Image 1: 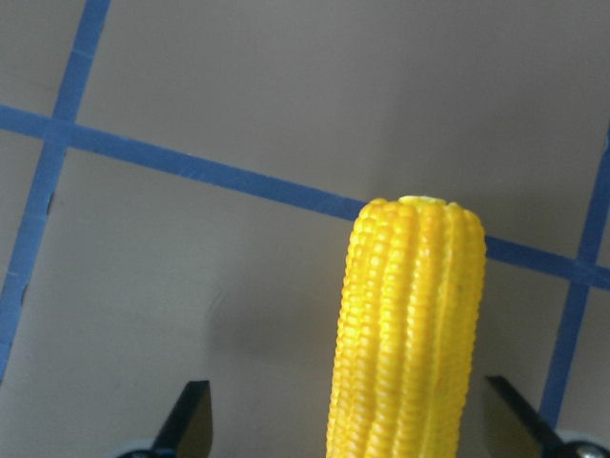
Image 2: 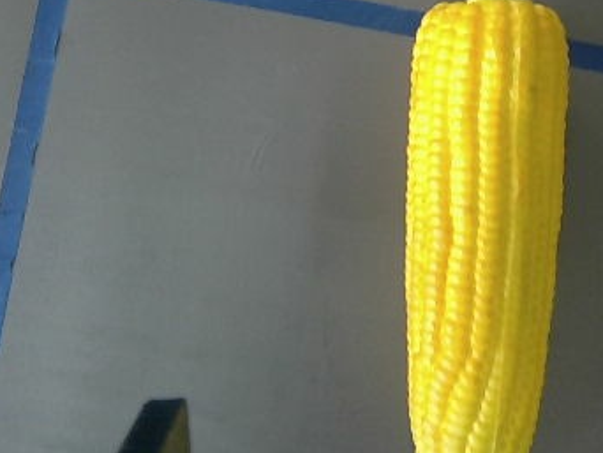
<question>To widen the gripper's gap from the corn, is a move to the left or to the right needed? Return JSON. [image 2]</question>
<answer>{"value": "left"}</answer>
